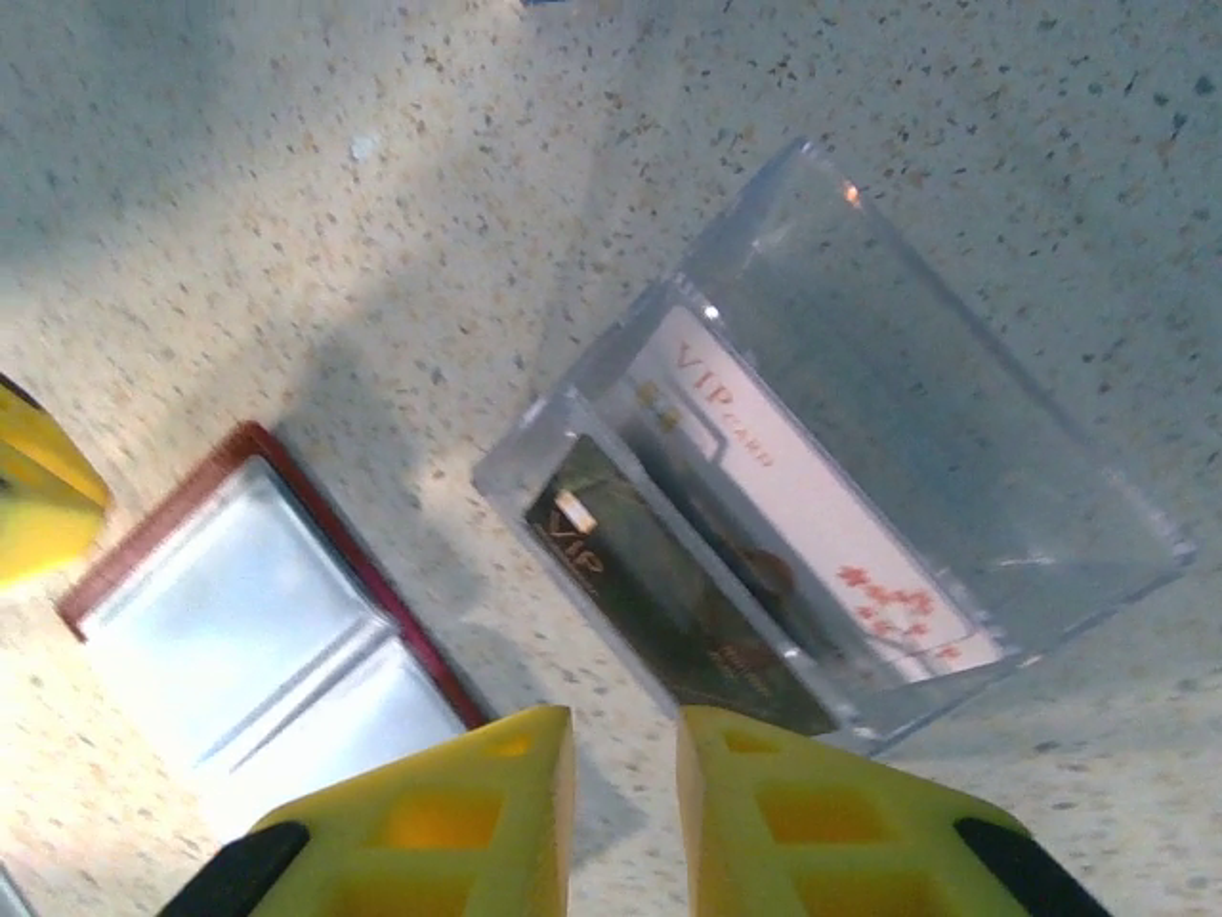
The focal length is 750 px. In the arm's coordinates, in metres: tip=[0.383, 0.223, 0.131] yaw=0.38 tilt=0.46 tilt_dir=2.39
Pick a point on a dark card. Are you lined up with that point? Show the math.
Dark card: pixel (669, 593)
Where the gripper would land: (696, 602)
Gap right in the picture ≈ -0.007 m
Gap up in the picture ≈ 0.001 m
Picture right, in the arm's axes = (cos(yaw), sin(yaw)) = (cos(0.38), sin(0.38)) = (0.929, 0.371)
Picture up, in the arm's axes = (-sin(yaw), cos(yaw)) = (-0.371, 0.929)
Move = gap right · picture right + gap up · picture up = -0.007 · (0.929, 0.371) + 0.001 · (-0.371, 0.929) = (-0.007, -0.002) m
New position = tip + move = (0.383, 0.223) + (-0.007, -0.002) = (0.376, 0.221) m
Length of the move = √((-0.007)² + (-0.002)²) = 0.007 m
Lined up (within 0.02 m)? 0.007 < 0.02, so yes
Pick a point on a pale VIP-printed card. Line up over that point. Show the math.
Pale VIP-printed card: pixel (802, 497)
Where the gripper would land: (696, 602)
Gap right in the picture ≈ 0.024 m
Gap up in the picture ≈ 0.025 m
Picture right, in the arm's axes = (cos(yaw), sin(yaw)) = (cos(0.38), sin(0.38)) = (0.929, 0.371)
Picture up, in the arm's axes = (-sin(yaw), cos(yaw)) = (-0.371, 0.929)
Move = gap right · picture right + gap up · picture up = 0.024 · (0.929, 0.371) + 0.025 · (-0.371, 0.929) = (0.013, 0.032) m
New position = tip + move = (0.383, 0.223) + (0.013, 0.032) = (0.396, 0.255) m
Length of the move = √(0.013² + 0.032²) = 0.035 m
Lined up before the move (within 0.02 m)? 0.035 ≥ 0.02, so no
